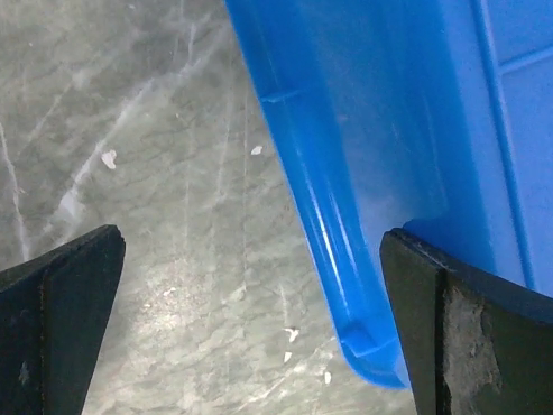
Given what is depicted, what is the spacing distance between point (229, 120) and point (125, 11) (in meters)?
0.072

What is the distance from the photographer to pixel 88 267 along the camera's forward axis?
118mm

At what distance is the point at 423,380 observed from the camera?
0.390ft

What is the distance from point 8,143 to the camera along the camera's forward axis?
21.6 centimetres

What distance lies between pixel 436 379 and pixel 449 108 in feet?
0.216

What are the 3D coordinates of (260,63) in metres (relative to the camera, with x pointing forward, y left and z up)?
(0.217, 0.008, 0.072)

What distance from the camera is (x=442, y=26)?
0.097 metres

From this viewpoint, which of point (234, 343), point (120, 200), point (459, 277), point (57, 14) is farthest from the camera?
point (234, 343)

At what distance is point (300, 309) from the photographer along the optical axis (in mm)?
268

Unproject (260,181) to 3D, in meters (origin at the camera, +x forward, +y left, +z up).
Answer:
(0.240, 0.009, 0.015)

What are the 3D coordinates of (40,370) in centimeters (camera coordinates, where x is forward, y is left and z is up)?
(9.4, 5.0, -3.5)

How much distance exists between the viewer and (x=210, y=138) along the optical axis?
22.9 centimetres

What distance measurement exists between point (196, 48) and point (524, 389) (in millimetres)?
195

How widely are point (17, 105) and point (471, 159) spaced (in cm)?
20.7

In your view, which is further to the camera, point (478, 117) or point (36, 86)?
point (36, 86)

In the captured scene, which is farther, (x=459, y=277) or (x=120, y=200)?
(x=120, y=200)

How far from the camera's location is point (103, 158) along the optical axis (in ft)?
0.737

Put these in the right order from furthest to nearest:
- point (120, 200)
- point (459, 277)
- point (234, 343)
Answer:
point (234, 343) → point (120, 200) → point (459, 277)

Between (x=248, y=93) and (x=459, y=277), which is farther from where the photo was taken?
(x=248, y=93)

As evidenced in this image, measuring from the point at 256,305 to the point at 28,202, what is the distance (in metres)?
0.137

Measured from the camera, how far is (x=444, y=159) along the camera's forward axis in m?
0.111

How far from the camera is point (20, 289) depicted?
8.8 centimetres
